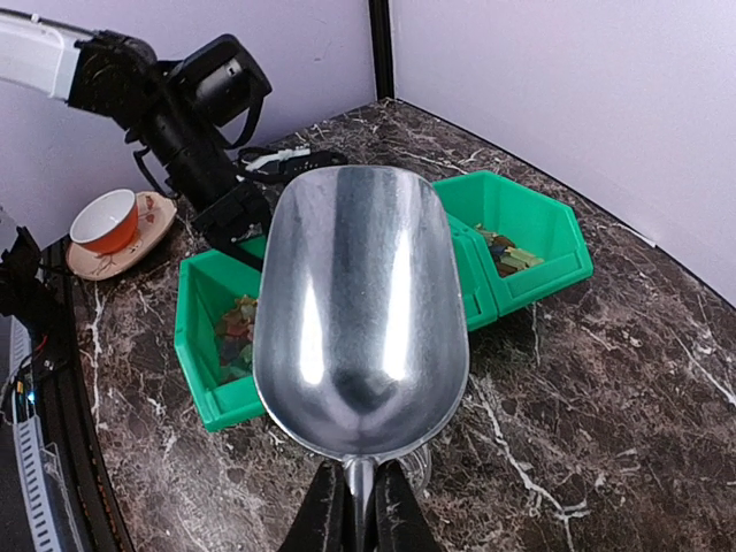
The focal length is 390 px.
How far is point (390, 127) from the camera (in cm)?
69.5
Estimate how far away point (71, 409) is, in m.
0.360
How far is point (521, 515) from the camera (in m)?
0.267
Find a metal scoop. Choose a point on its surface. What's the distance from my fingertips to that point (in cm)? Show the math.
Where the fingertips would meet: at (358, 476), depth ≈ 9.4 cm
Metal scoop: at (361, 355), depth ≈ 10.6 cm
Ahead = object depth − fingertip depth = 10.6 − 9.4 = 1.2 cm
Right of the fingertips ≈ 0.1 cm
Down from the fingertips ≈ -3.0 cm
Straight-line distance = √(ahead² + right² + down²) = √(1.2² + 0.1² + (-3.0)²) = 3.2 cm
